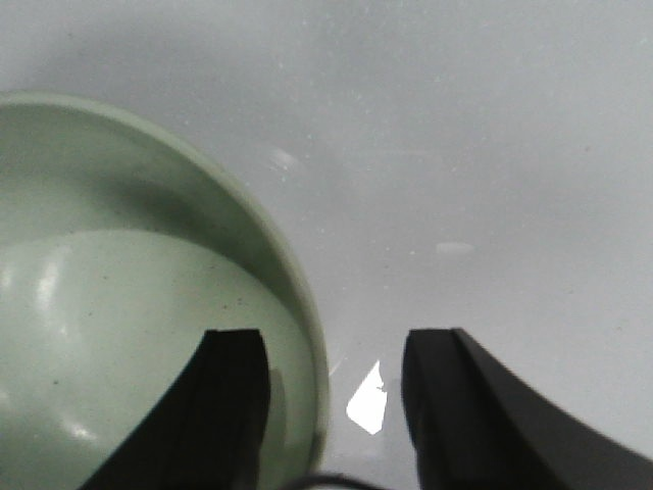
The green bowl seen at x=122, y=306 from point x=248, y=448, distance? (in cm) 9.5 cm
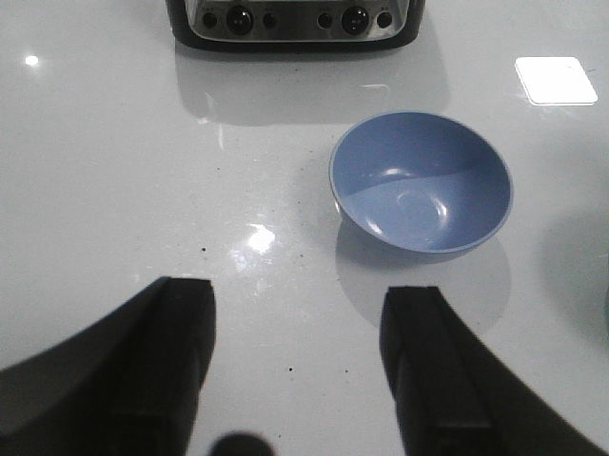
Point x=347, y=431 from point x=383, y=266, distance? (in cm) 12.3 cm
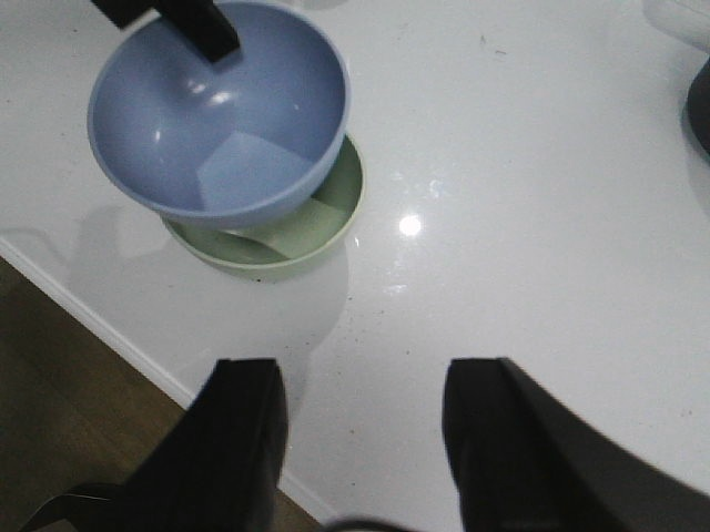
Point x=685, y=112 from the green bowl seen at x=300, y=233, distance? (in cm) 34.9 cm
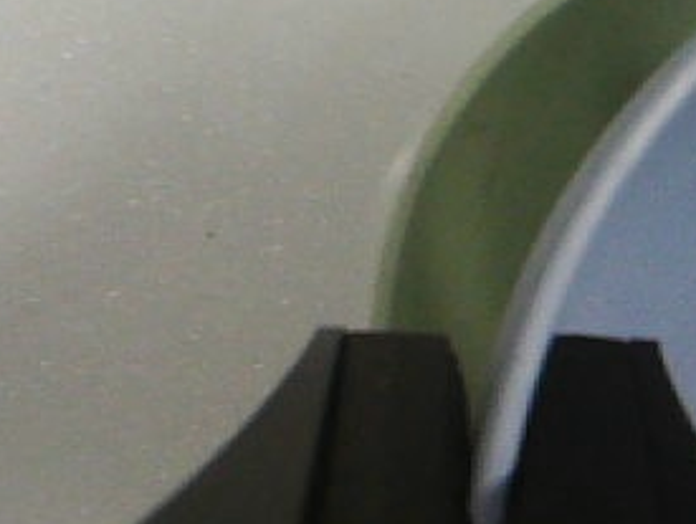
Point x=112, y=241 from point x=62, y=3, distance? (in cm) 4.7 cm
